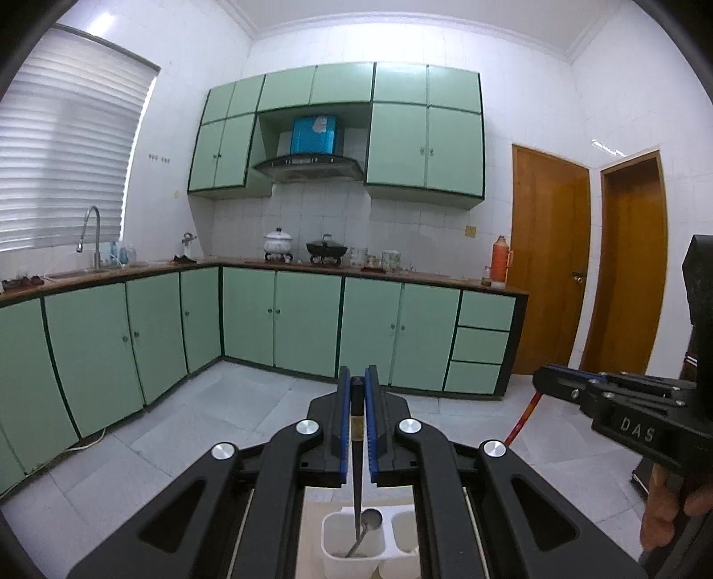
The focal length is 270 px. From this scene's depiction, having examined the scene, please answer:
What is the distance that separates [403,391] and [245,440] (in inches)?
41.97

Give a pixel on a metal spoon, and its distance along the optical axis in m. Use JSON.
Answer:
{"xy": [370, 523], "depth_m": 0.246}

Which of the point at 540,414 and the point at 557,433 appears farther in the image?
the point at 540,414

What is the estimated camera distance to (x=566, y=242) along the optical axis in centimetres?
183.7

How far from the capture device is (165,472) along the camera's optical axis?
0.780 meters

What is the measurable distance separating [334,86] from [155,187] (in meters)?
1.542

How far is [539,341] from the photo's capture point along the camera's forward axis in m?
2.041

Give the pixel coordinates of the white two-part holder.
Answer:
[332, 541]

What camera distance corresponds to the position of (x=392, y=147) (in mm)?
1565

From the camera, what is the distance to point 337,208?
2145mm

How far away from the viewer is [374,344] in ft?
5.676

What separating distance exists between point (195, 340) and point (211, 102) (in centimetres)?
206.5

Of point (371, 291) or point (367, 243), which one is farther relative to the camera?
point (367, 243)

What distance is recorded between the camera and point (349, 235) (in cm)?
216.6

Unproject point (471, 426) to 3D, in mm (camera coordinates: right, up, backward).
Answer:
(679, -731, -1391)

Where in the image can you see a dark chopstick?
(357, 472)

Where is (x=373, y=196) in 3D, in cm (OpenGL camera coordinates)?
(12.9, 82.2, -199.3)

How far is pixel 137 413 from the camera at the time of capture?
1074 millimetres

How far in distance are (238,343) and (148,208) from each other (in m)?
1.275

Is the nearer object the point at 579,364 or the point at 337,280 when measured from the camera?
the point at 337,280
